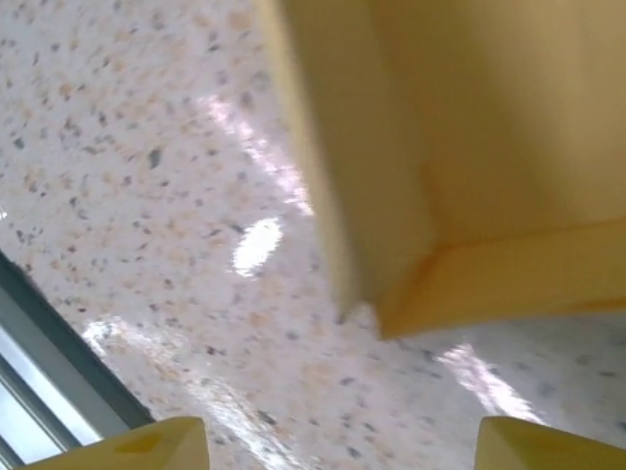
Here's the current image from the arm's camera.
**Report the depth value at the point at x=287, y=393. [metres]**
Roughly 0.139 metres from the viewpoint.

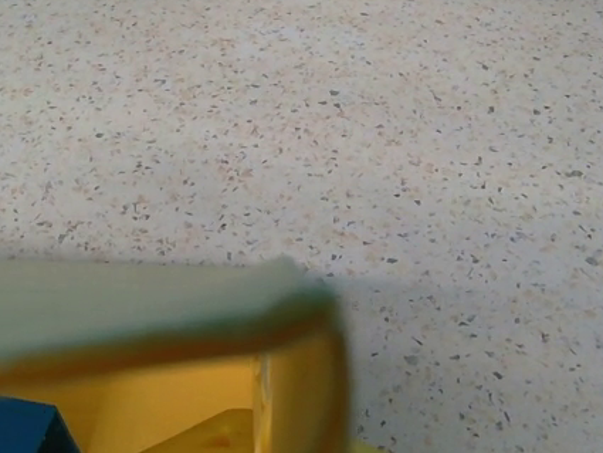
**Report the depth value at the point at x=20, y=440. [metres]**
Roughly 0.125 metres from the viewpoint.

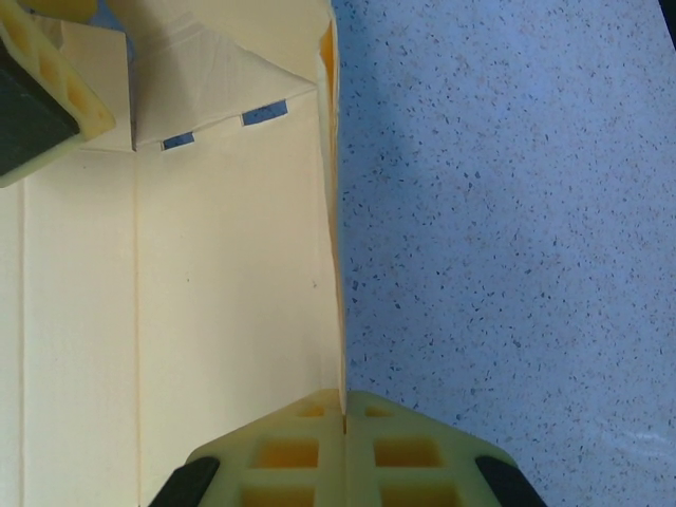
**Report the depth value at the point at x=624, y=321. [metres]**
Roughly 0.307 metres from the viewpoint.

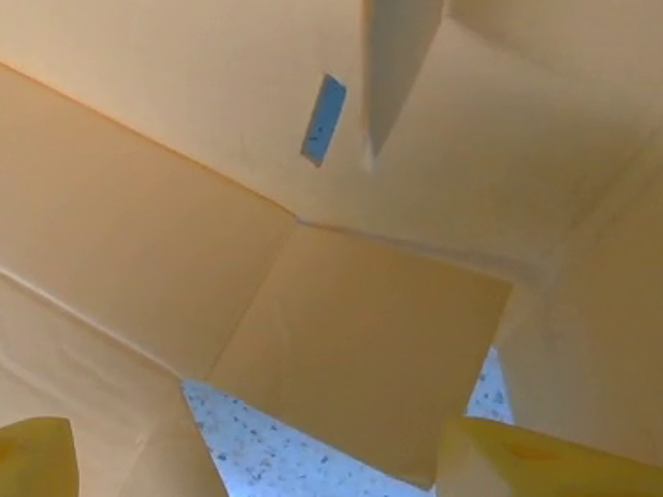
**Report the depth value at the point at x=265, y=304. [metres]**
Roughly 0.136 metres from the viewpoint.

